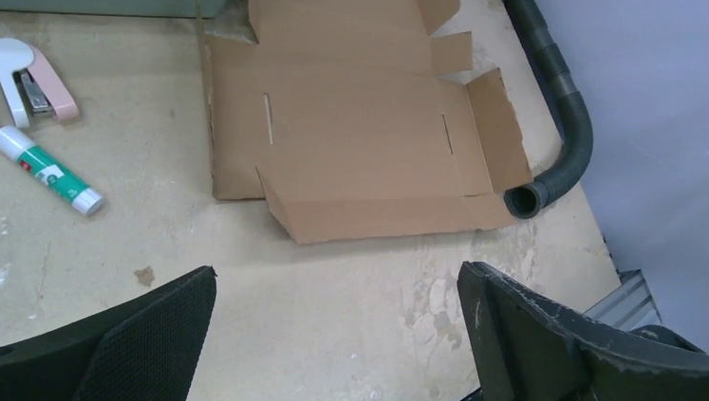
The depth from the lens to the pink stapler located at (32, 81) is 13 inches.
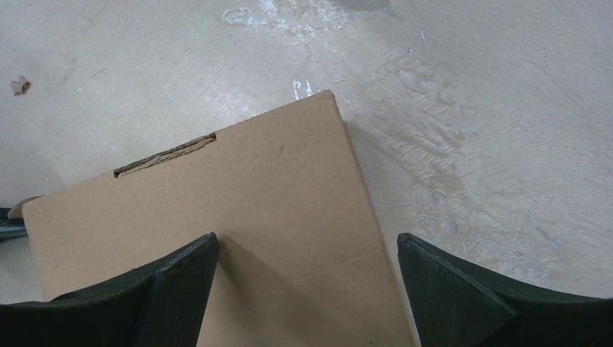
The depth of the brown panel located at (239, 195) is 6 inches.
